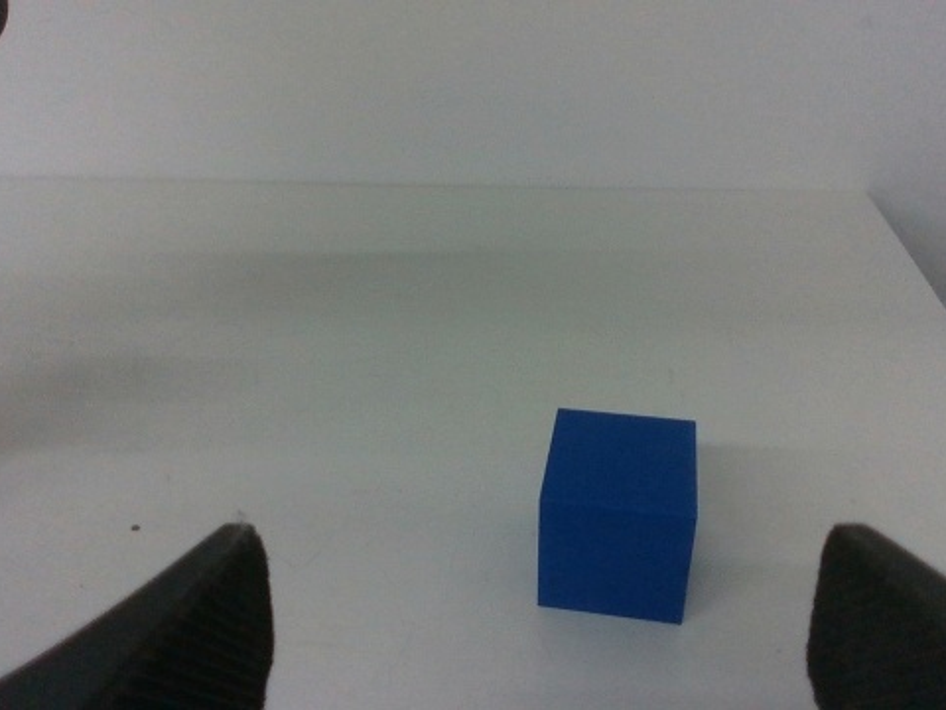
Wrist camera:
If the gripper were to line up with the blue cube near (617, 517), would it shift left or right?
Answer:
Right, judging by the image.
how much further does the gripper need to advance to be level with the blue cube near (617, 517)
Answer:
5.6 in ahead.
